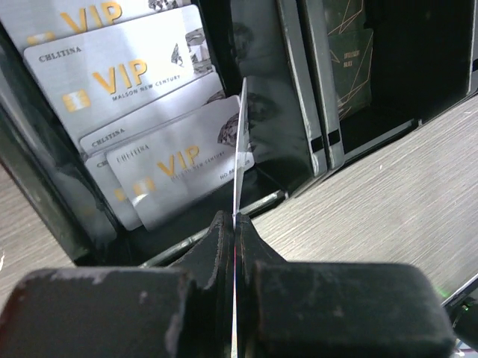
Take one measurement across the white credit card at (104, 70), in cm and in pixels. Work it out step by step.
Real size ≈ 8.9 cm
Opposite edges: (49, 102), (200, 18)
Apparent size = √((200 - 49)² + (102 - 18)²) = 173 px
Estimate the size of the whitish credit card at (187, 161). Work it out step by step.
Real size ≈ 7.5 cm
Opposite edges: (125, 193), (235, 137)
Apparent size = √((235 - 125)² + (193 - 137)²) = 123 px
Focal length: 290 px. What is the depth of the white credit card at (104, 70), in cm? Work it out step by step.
Distance = focal length × real size / apparent size = 290 × 8.9 / 173 = 14.9 cm
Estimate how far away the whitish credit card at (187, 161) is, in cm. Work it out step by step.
Distance = focal length × real size / apparent size = 290 × 7.5 / 123 = 17.7 cm
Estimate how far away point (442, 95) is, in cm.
19.0
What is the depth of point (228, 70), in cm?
17.2
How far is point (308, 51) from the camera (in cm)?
12.5
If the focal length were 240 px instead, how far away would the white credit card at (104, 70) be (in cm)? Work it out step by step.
Distance = focal length × real size / apparent size = 240 × 8.9 / 173 = 12.3 cm
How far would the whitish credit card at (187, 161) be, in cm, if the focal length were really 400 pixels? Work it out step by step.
Distance = focal length × real size / apparent size = 400 × 7.5 / 123 = 24.4 cm
